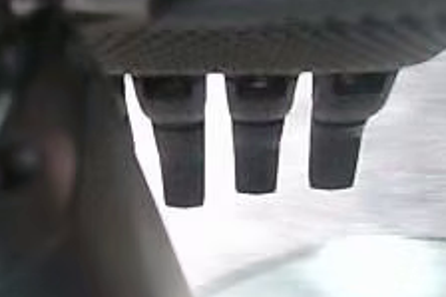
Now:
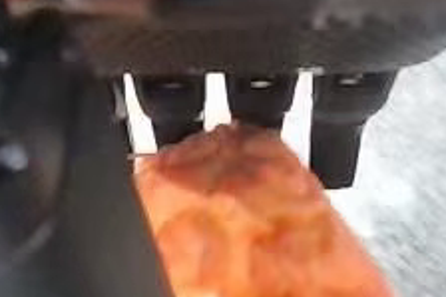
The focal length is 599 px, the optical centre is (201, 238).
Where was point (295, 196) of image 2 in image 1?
moved
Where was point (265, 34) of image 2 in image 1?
on the gripper
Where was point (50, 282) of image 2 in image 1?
on the gripper
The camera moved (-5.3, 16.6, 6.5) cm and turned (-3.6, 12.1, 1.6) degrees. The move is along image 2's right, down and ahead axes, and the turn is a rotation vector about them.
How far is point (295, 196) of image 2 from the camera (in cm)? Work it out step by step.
Match in image 1: it moved, so can't triangulate
Depth: about 11.4 cm
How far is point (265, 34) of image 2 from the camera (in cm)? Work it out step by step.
Match in image 1: it moves with the camera, so can't triangulate
Depth: about 6.5 cm
